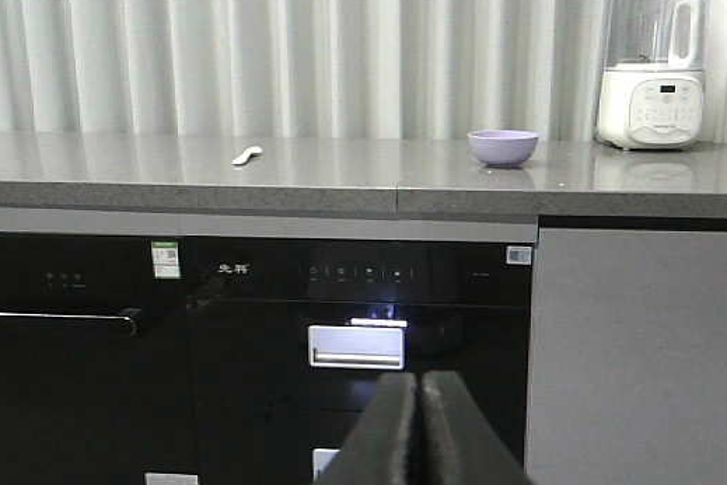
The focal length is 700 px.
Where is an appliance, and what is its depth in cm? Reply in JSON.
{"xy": [653, 76], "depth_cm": 144.0}
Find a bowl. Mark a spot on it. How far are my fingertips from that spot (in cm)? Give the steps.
Where the fingertips would meet: at (421, 424), depth: about 12.0 cm
Bowl: at (495, 146), depth: about 125.6 cm
Ahead = object depth - fingertip depth = 125.6 - 12.0 = 113.6 cm
Right of the fingertips: about 13.4 cm
Down from the fingertips: about -21.7 cm
Straight-line distance = sqrt(ahead^2 + right^2 + down^2) = sqrt(113.6^2 + 13.4^2 + (-21.7)^2) = 116.4 cm
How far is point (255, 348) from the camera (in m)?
1.22
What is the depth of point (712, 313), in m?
1.13
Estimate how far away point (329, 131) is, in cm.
175.3
